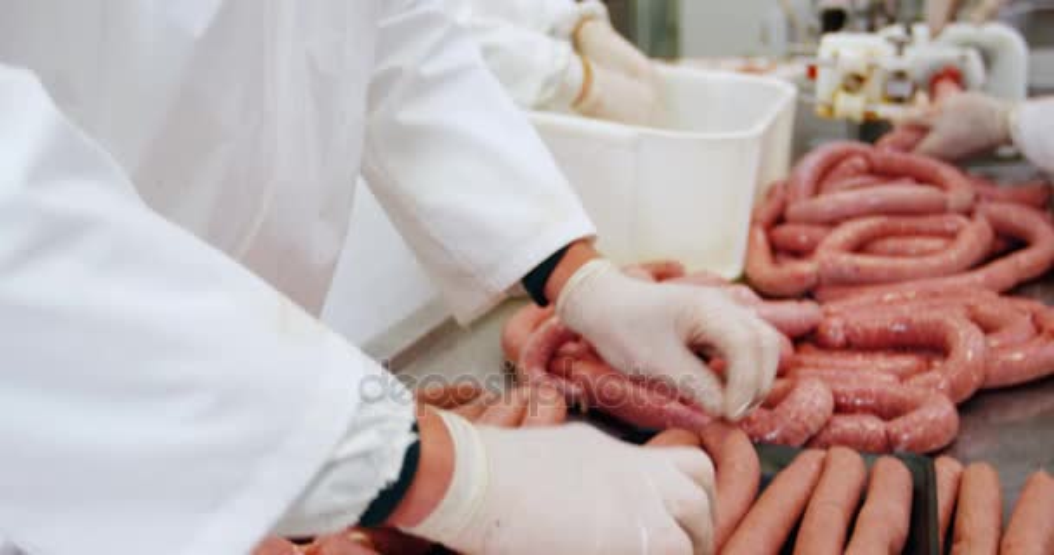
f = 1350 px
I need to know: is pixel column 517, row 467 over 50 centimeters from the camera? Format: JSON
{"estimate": true}
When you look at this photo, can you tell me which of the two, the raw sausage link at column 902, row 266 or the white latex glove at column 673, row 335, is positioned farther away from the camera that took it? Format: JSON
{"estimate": "raw sausage link"}
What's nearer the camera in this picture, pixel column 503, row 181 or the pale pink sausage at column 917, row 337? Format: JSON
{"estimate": "pixel column 503, row 181"}
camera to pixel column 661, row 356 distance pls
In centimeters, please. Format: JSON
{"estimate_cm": 102.0}
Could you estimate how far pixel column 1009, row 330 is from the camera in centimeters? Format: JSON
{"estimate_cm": 115.9}
